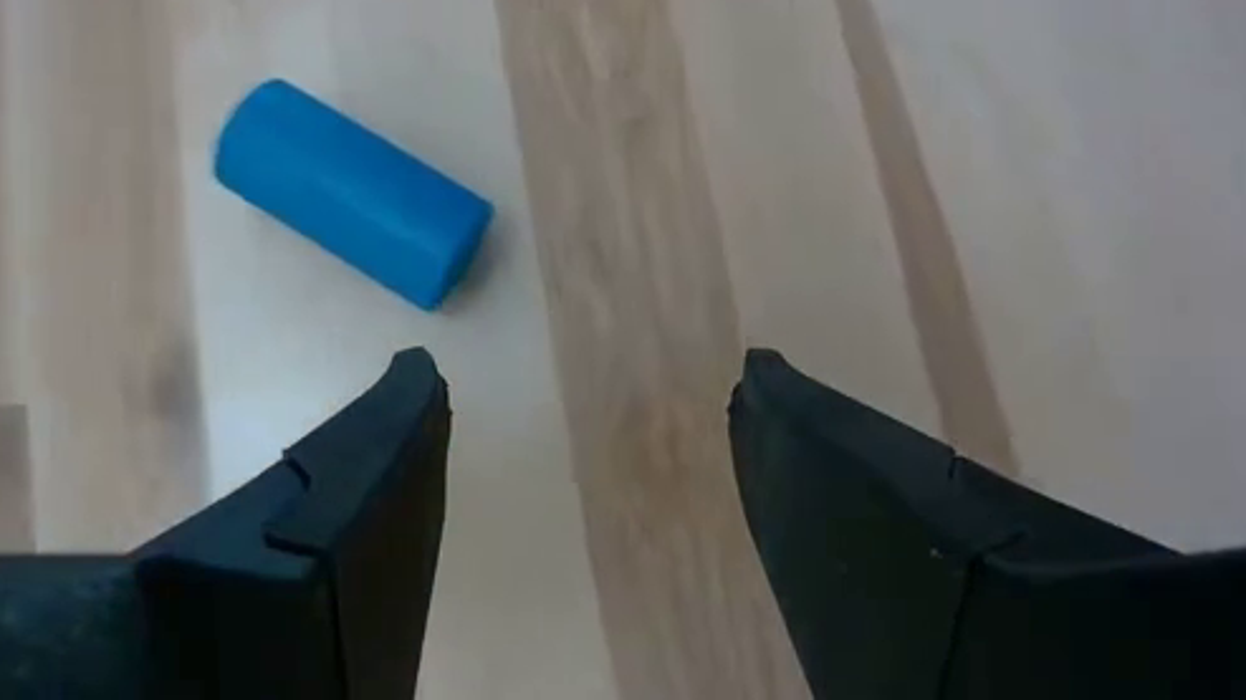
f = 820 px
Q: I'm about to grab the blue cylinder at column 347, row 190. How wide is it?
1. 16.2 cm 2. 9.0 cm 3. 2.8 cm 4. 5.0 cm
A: 3
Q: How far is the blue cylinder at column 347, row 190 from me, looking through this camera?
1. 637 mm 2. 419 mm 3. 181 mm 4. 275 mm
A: 3
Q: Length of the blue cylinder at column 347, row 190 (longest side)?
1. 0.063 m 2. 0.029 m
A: 1
